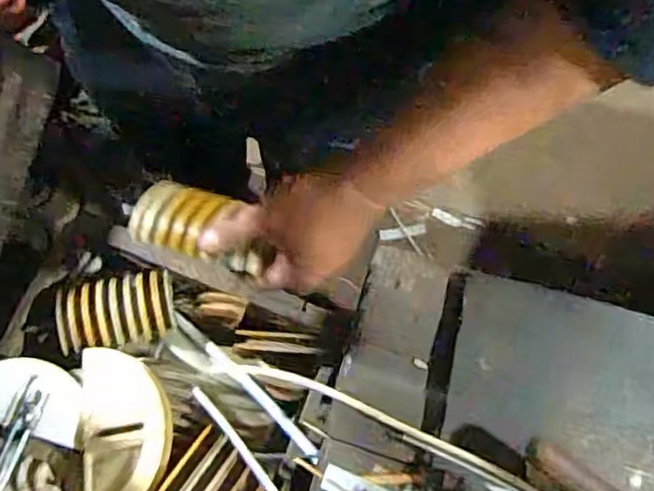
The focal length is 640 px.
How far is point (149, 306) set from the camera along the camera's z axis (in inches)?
27.30

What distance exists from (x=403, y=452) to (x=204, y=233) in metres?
0.26

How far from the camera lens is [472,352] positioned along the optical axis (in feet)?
1.88

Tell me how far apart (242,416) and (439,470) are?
25.0 centimetres

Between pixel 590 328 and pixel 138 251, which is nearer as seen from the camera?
pixel 590 328

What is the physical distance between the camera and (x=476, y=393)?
55.8 centimetres

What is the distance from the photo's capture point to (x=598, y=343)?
22.62 inches

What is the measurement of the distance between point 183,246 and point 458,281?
25.4 centimetres

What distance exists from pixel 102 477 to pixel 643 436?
478 millimetres

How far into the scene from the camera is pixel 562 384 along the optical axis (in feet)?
1.84

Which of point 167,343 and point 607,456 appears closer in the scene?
point 607,456

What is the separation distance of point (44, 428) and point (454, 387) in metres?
0.39

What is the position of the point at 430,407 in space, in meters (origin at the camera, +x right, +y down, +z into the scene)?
(0.087, 0.140, 0.565)

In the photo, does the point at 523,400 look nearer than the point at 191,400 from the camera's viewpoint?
Yes

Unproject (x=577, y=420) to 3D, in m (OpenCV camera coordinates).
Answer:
(0.202, 0.143, 0.548)

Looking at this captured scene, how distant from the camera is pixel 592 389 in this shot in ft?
1.84

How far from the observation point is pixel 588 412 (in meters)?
0.55

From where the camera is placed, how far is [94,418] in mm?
615

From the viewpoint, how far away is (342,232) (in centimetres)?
43.7

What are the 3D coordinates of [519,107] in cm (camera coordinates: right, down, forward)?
(10.5, -7.6, 36.9)

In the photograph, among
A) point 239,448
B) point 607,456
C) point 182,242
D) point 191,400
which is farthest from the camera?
point 191,400

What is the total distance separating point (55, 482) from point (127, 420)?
8.8cm

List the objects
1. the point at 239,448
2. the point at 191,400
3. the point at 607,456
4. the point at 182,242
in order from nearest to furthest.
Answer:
1. the point at 182,242
2. the point at 607,456
3. the point at 239,448
4. the point at 191,400
